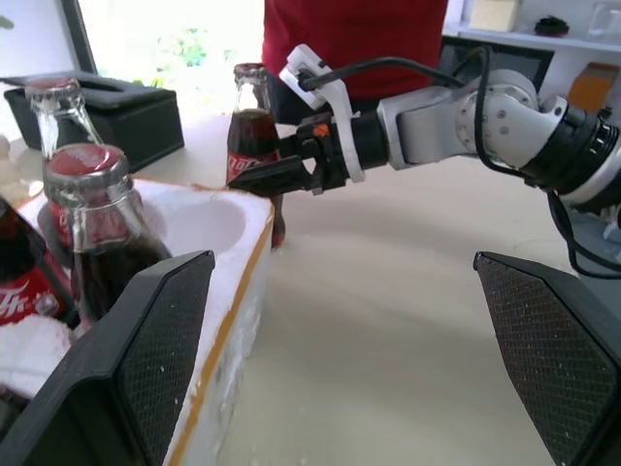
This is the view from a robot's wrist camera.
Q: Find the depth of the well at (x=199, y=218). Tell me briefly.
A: The depth of the well at (x=199, y=218) is 0.28 metres.
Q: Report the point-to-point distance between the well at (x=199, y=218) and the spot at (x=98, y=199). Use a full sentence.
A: The direct distance between the well at (x=199, y=218) and the spot at (x=98, y=199) works out to 0.13 metres.
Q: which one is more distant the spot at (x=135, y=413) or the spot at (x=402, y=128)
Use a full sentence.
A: Of the spot at (x=135, y=413) and the spot at (x=402, y=128), the camera is farther from the spot at (x=402, y=128).
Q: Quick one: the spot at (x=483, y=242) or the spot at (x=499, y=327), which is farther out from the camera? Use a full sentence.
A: Comparing the spot at (x=483, y=242) and the spot at (x=499, y=327), the more distant object is the spot at (x=483, y=242).
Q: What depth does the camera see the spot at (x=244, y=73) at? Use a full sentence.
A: In this image, the depth of the spot at (x=244, y=73) is roughly 0.30 metres.
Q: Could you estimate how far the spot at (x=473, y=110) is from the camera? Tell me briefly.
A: The spot at (x=473, y=110) is at a depth of 0.28 metres.
